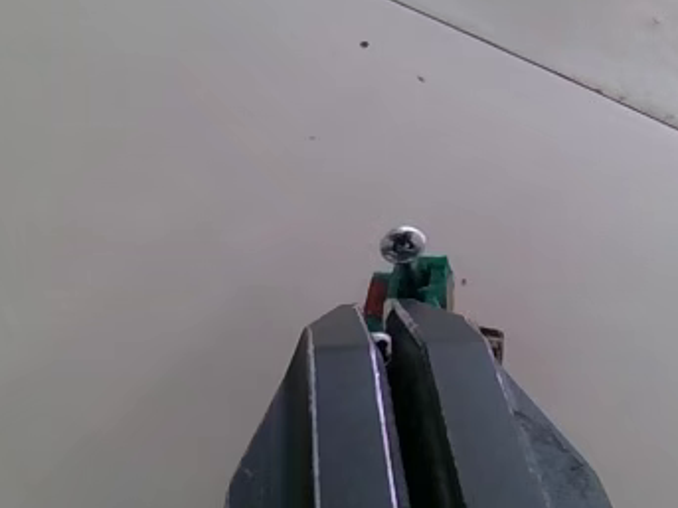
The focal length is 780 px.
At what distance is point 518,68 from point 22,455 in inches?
5.13

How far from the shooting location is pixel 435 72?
0.174m

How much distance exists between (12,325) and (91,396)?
0.021m

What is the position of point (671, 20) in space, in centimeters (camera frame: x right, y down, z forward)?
(7.9, -5.5, 19.1)

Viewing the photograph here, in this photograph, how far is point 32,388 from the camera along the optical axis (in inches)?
4.56

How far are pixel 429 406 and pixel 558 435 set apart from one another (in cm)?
1.2

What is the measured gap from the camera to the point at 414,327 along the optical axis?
0.081m

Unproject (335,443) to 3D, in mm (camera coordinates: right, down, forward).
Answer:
(0, 16, 66)

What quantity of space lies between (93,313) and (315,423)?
2.73 inches

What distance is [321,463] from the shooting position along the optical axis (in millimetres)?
64

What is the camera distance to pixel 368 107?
165 mm

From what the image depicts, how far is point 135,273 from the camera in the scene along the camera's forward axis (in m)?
0.131

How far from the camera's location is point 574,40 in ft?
0.606

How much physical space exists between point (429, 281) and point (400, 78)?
6.9 centimetres

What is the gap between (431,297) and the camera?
116mm

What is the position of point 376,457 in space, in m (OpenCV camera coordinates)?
(0.003, 0.017, 0.065)

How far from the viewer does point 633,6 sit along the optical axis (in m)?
0.194

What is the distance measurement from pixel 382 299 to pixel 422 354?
0.149ft
